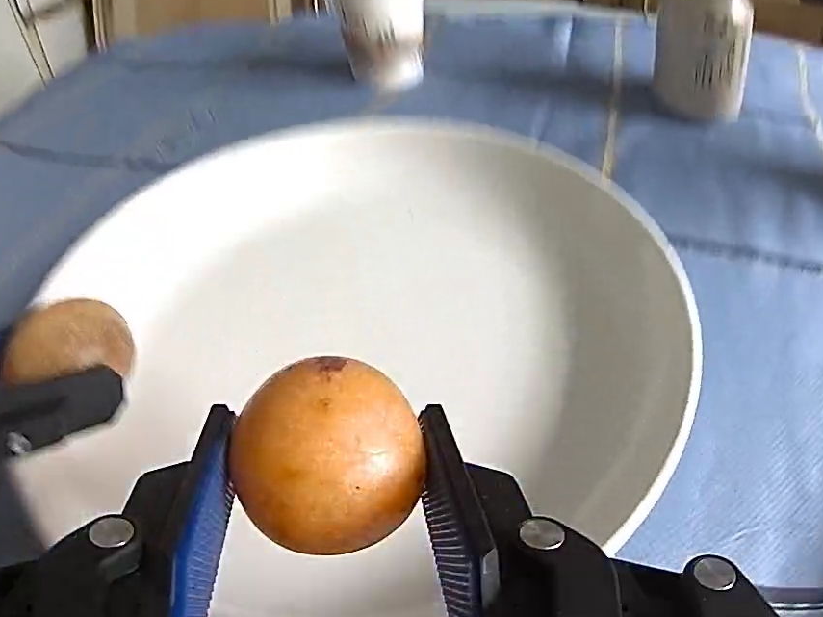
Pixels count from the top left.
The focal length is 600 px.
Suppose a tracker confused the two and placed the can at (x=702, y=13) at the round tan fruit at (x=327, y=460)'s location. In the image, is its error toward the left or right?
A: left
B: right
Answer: A
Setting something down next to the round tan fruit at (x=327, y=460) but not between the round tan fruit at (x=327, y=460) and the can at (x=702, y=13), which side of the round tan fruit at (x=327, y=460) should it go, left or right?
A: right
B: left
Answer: B
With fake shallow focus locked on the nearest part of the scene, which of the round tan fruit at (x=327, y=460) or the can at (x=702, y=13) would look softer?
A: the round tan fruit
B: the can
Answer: B
